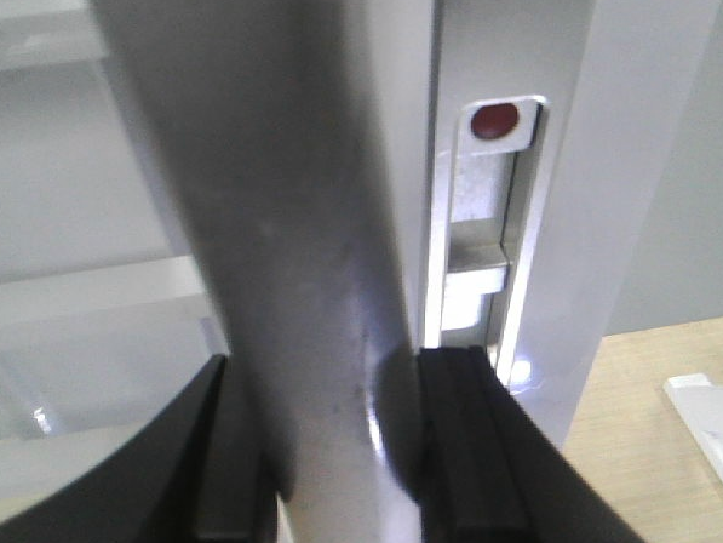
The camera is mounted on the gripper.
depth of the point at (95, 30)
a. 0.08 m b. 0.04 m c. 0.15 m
c.
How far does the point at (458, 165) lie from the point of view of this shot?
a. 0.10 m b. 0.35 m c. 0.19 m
c.
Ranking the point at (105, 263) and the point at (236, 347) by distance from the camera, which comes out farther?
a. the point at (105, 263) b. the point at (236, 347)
a.
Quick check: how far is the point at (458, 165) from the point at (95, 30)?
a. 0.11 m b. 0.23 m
a.
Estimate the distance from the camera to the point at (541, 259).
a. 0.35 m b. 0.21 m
b.
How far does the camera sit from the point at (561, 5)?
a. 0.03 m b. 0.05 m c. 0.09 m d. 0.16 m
d.
